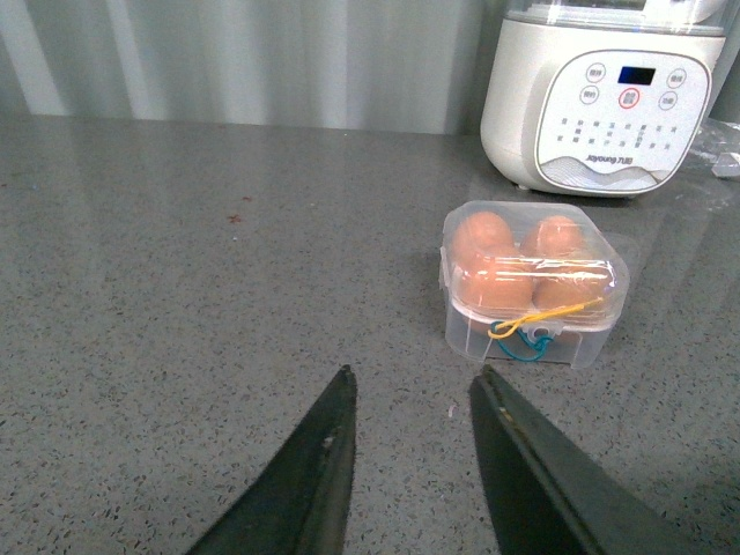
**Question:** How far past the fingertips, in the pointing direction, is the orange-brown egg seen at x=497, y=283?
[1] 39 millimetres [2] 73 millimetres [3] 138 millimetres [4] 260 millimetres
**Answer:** 3

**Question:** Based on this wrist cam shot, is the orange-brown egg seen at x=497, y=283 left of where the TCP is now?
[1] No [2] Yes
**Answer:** 1

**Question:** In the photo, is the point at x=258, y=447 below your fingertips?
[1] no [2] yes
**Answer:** 2

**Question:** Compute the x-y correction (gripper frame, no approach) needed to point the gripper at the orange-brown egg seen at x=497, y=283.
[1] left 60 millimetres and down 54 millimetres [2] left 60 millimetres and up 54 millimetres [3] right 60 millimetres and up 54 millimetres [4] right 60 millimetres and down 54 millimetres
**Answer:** 4

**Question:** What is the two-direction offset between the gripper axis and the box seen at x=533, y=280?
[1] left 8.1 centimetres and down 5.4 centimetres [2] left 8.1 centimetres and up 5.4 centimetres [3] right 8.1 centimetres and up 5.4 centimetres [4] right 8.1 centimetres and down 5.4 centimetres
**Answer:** 4

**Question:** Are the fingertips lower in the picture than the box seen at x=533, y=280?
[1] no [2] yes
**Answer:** 2

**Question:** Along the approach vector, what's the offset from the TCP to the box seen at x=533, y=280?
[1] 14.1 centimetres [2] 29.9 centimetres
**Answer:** 1

